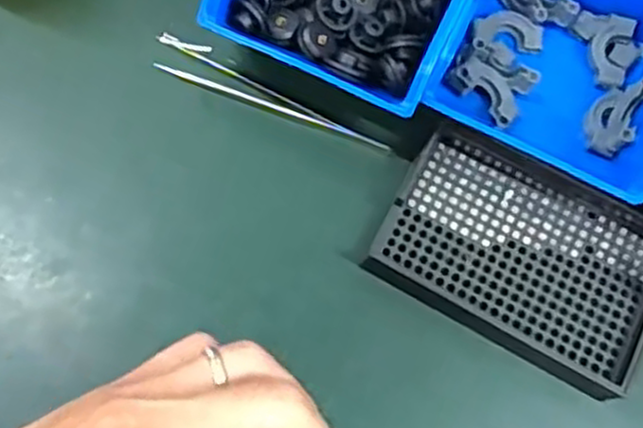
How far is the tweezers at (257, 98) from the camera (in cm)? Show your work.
Edges: (158, 61), (388, 152)
Real size across the line of sight ≈ 13.3 cm
Apparent size = √((388 - 158)² + (152 - 61)²) = 247 px
Focal length ≈ 730 px
Distance = focal length · real size / apparent size = 730 · 13.3 / 247 = 39.3 cm
